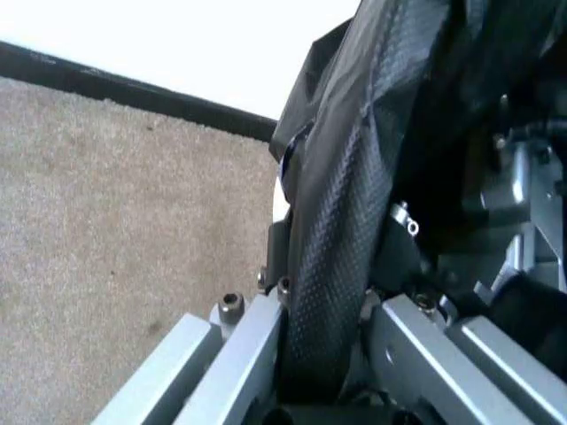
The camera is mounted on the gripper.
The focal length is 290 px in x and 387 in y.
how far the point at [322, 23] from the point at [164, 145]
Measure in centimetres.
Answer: Estimated: 33 cm.
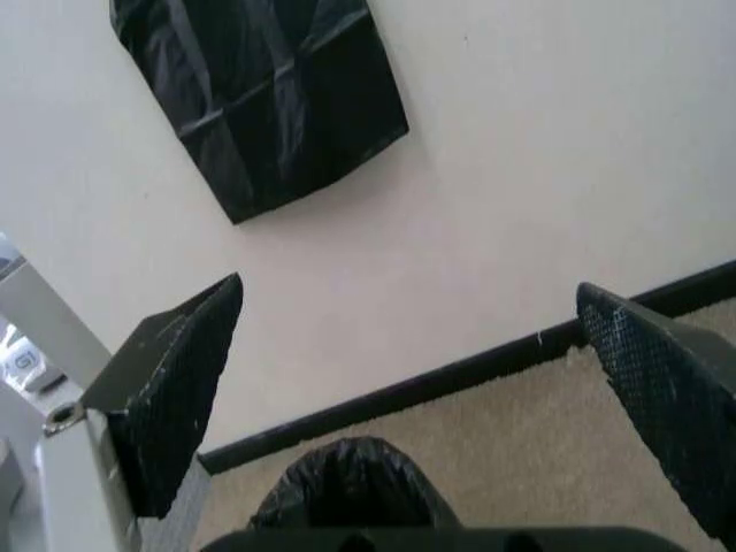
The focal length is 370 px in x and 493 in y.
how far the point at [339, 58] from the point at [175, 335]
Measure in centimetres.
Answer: Estimated: 40 cm.
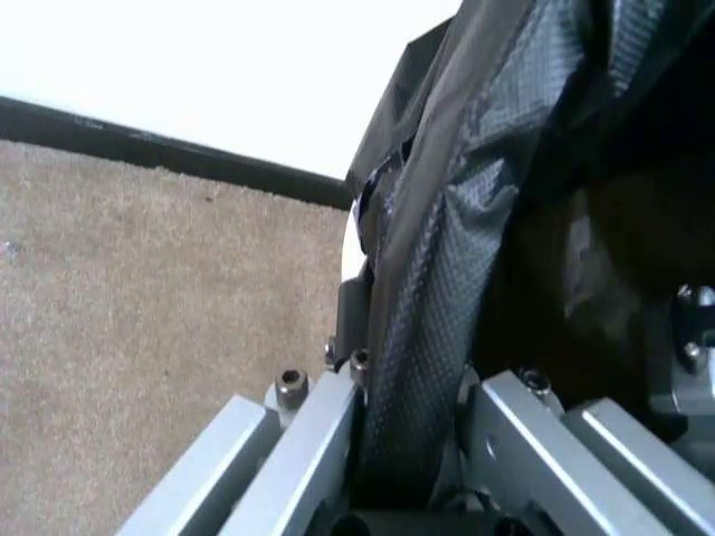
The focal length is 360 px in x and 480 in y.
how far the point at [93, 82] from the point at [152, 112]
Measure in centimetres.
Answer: Estimated: 7 cm.
